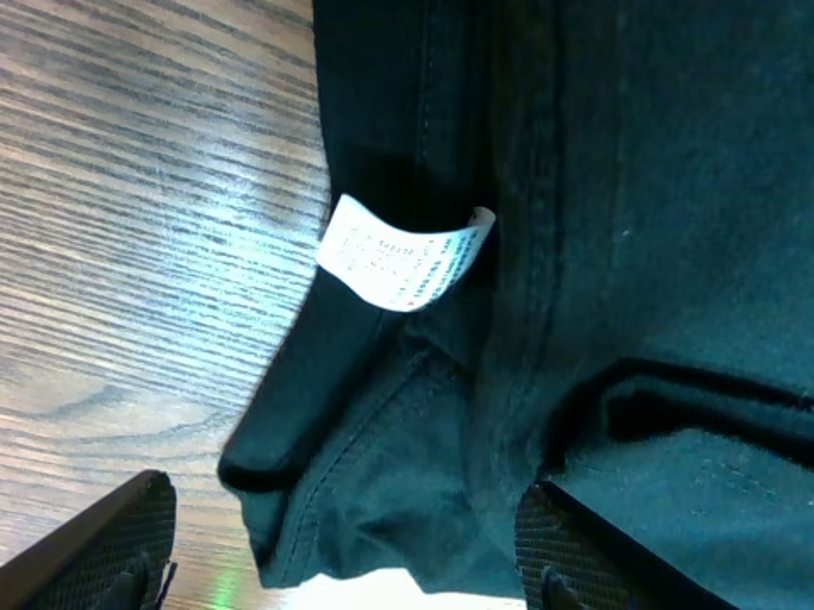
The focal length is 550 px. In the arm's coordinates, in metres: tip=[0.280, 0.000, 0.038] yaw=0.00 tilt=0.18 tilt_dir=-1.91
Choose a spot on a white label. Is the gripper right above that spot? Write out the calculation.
White label: pixel (399, 265)
Going straight down, the gripper lands at: (358, 334)
Gap right in the picture: about 0.008 m
Gap up in the picture: about 0.025 m
Picture right, in the arm's axes = (cos(yaw), sin(yaw)) = (cos(0.00), sin(0.00)) = (1.000, 0.000)
Picture up, in the arm's axes = (-sin(yaw), cos(yaw)) = (0.000, 1.000)
Move = gap right * picture right + gap up * picture up = 0.008 * (1.000, 0.000) + 0.025 * (0.000, 1.000) = (0.008, 0.025) m
Goal = tip + move = (0.280, 0.000) + (0.008, 0.025) = (0.288, 0.025) m
Length of the move = sqrt(0.008^2 + 0.025^2) = 0.026 m
Lined up (within 0.02 m)? 0.026 >= 0.02, so no
